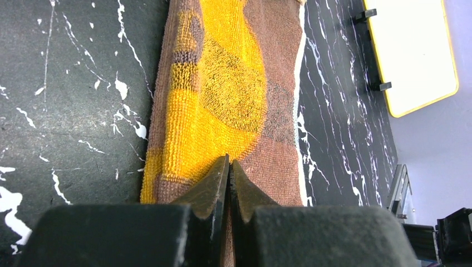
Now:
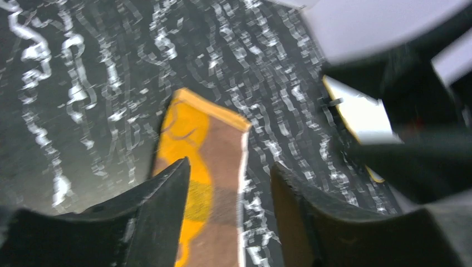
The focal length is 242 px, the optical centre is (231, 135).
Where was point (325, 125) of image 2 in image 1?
[352, 42]
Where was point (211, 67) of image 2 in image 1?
out of view
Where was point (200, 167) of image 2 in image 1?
[246, 39]
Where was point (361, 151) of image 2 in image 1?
moved
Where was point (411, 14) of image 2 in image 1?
out of view
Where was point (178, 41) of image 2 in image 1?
out of view
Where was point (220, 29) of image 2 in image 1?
out of view
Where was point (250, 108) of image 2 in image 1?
out of view
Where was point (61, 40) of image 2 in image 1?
out of view
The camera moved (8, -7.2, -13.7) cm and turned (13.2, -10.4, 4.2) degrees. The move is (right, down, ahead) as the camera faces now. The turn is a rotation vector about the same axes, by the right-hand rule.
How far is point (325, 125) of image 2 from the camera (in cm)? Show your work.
Match in image 1: (352, 42)
Lens distortion: small
Without the rotation = (352, 42) rotated by (-13.2, 10.4, -4.2) degrees = (397, 85)
Parallax in x = 397 - 325 = 72 px
Pixels from centre = 397 - 231 = 166 px
Depth = (focal length × move right - pixels from centre × move ahead) / parallax = (242 × 8 - 166 × (-13.7)) / 72 = (1936 - (-2274.2)) / 72 = 4210.2 / 72 = 58.5 cm
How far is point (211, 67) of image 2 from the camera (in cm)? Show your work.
Match in image 1: out of view, so can't triangulate
Depth ≈ 42.5 cm
